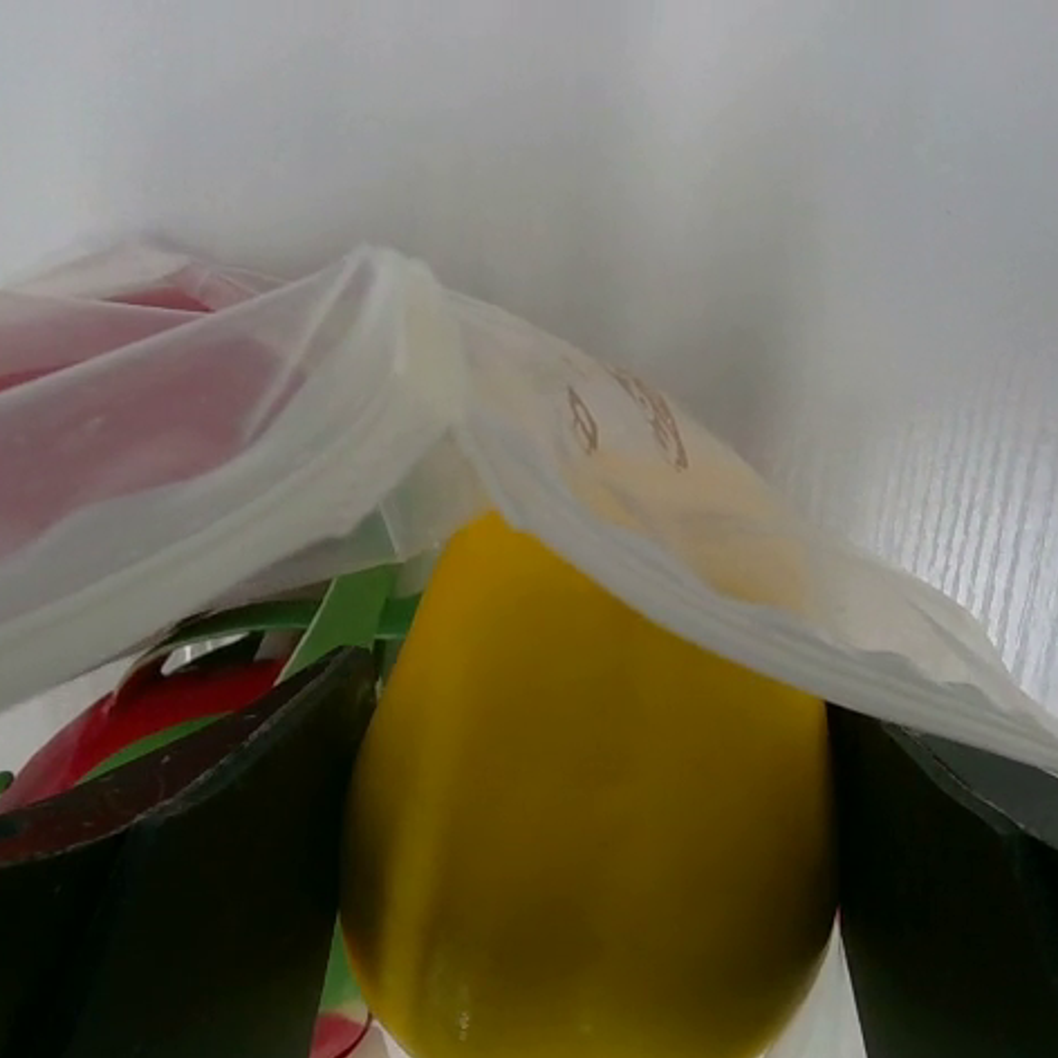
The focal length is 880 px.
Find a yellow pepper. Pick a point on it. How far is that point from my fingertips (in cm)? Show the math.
Where the fingertips would meet: pixel (589, 665), depth: about 14.9 cm
Yellow pepper: pixel (590, 834), depth: about 10.6 cm
Ahead = object depth - fingertip depth = 10.6 - 14.9 = -4.3 cm
Right of the fingertips: about 0.1 cm
Down from the fingertips: about 1.5 cm
Total distance = sqrt(ahead^2 + right^2 + down^2) = sqrt((-4.3)^2 + 0.1^2 + 1.5^2) = 4.6 cm
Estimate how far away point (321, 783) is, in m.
0.117
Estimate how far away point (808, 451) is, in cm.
20.8
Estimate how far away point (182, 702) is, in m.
0.204
